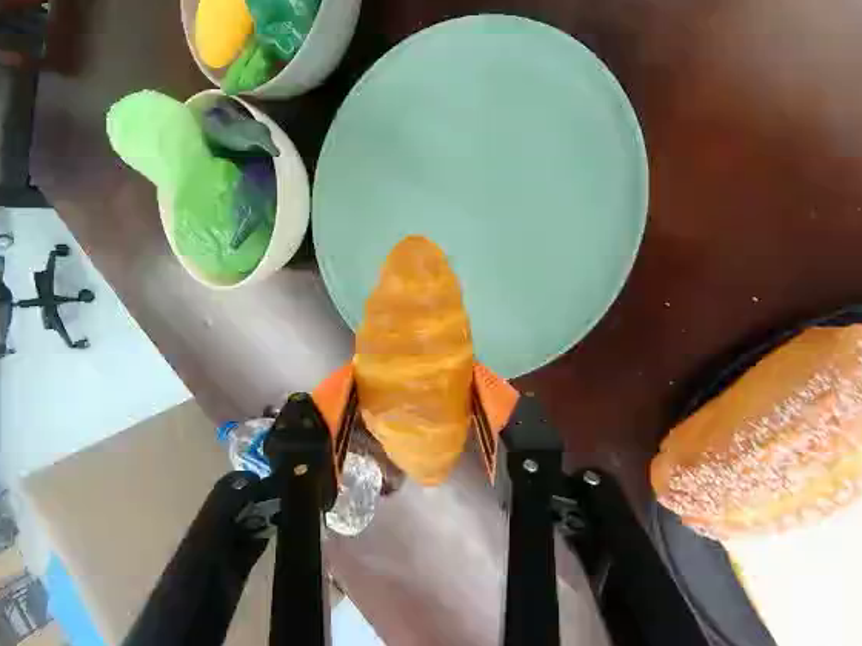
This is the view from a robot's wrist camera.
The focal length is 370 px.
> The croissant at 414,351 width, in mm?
The breadth of the croissant at 414,351 is about 55 millimetres.
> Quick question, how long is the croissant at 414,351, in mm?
Along its longest axis, the croissant at 414,351 measures 118 millimetres.
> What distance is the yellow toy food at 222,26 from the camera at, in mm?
The distance between the lens and the yellow toy food at 222,26 is 275 millimetres.
